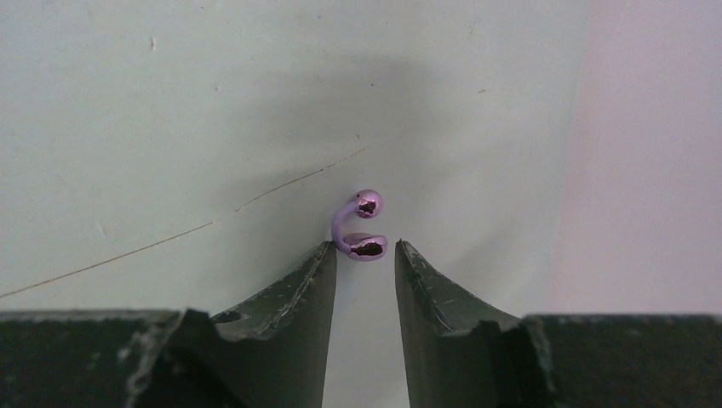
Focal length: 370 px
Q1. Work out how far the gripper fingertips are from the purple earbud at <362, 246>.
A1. 4 mm

